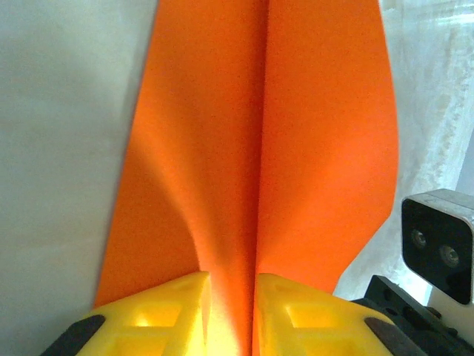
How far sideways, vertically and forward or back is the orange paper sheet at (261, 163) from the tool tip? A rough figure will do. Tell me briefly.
Move 1 cm right, 3 cm up and 2 cm forward.
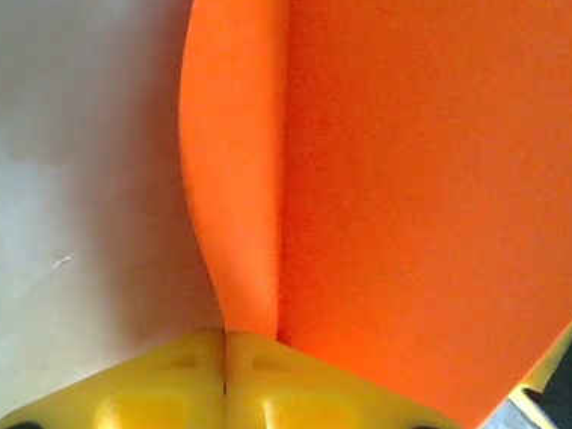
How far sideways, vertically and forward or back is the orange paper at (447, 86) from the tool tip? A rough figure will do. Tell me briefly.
Move 4 cm right, 4 cm up and 2 cm forward.
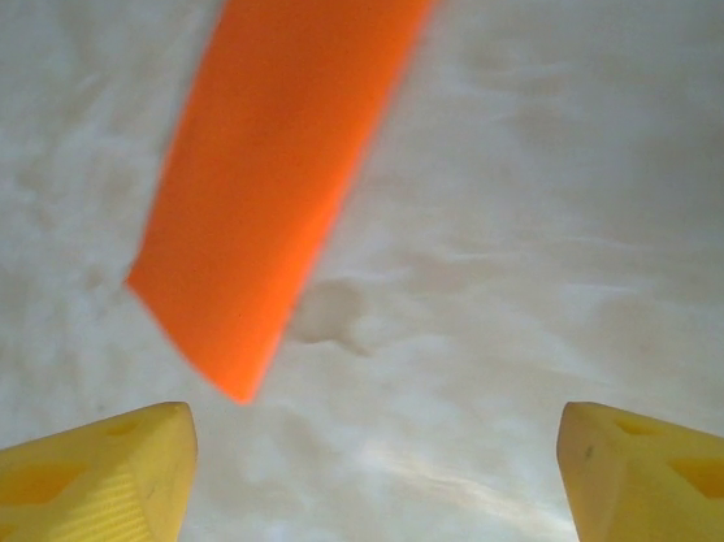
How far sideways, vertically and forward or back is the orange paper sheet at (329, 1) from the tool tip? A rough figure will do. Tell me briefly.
Move 2 cm left, 7 cm up and 15 cm forward.
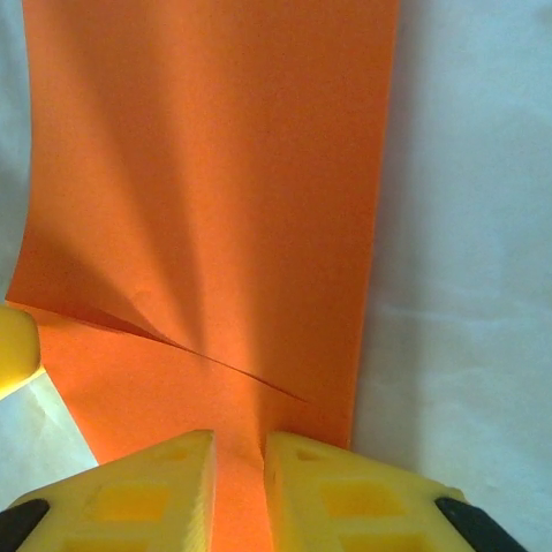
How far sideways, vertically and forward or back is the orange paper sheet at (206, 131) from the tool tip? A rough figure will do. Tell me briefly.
Move 1 cm left, 6 cm up and 3 cm forward.
